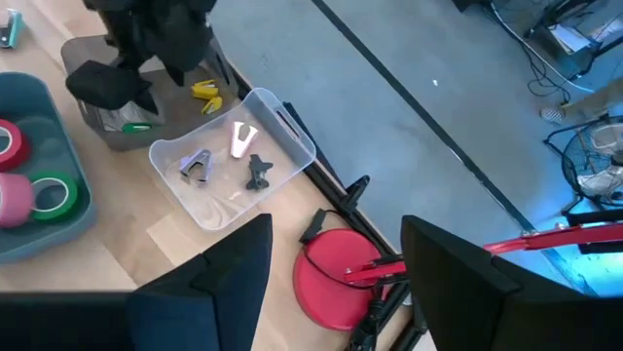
Operator: What is the current distance between the fingertips and the pink tape roll at <16, 188> in cm? Leave out the unit.
Robot: 41.7
Operator: Would the green roll at <46, 179> remain out ahead of the end effector after it moves 10 centimeters forward?
Robot: yes
Operator: The gripper must shift which way to line up with the green roll at <46, 179>, left or right?
Robot: left
